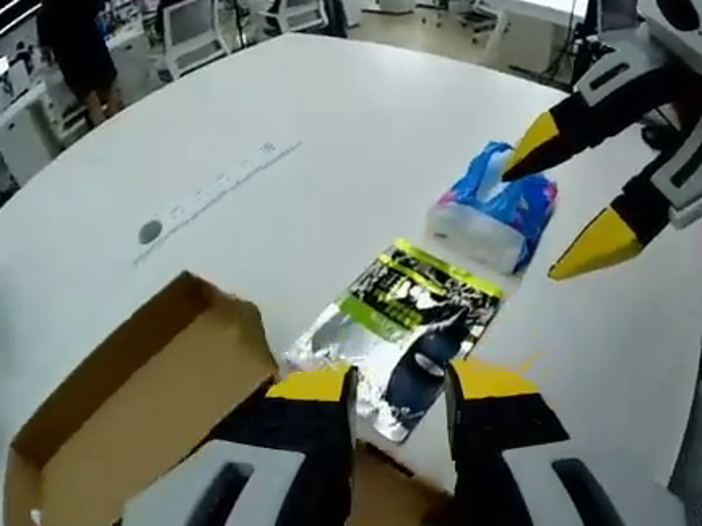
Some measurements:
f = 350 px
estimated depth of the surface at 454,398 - 9.0 cm
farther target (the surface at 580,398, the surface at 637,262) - the surface at 637,262
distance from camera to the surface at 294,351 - 28.1 cm
